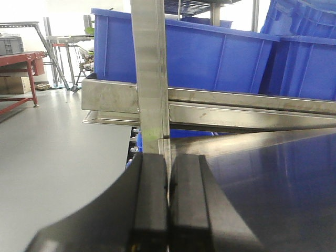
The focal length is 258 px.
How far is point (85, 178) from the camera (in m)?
1.59
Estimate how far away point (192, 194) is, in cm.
8.6
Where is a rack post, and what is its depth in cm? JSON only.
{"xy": [149, 79], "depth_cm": 51.1}
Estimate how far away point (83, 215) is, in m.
0.07
